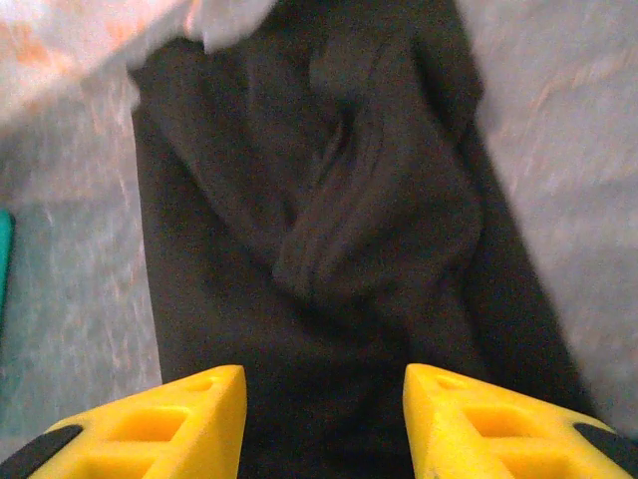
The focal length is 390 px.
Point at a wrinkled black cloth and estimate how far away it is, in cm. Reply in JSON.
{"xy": [333, 243], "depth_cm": 11.5}
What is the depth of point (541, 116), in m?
0.122
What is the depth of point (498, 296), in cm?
11.9
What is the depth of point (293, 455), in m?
0.135
